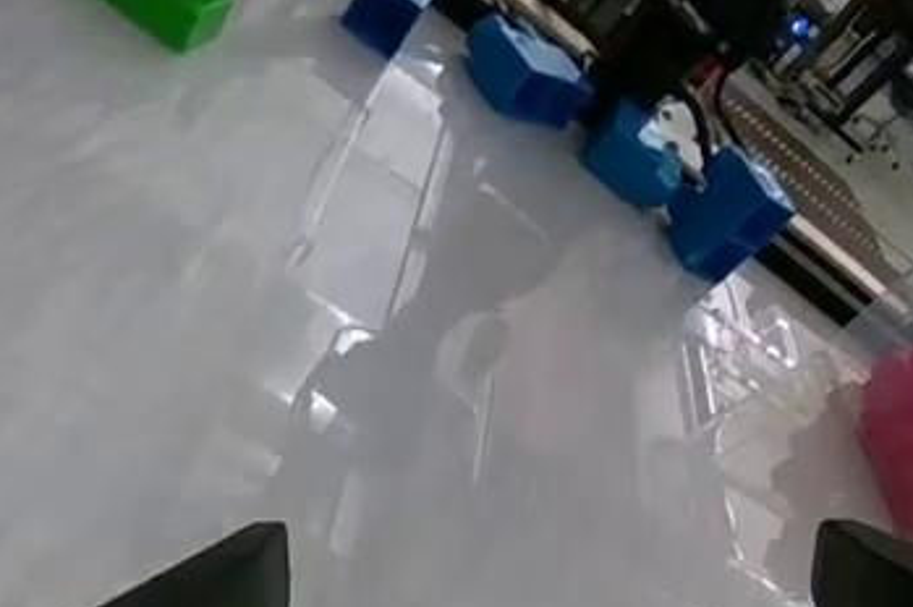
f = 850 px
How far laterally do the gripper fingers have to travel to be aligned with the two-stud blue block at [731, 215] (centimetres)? Roughly 14.1 centimeters right for the two-stud blue block at [731, 215].
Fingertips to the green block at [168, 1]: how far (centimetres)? 31.3 centimeters from the fingertips.
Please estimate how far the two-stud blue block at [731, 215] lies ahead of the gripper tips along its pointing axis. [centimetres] 41.1 centimeters in the pointing direction.
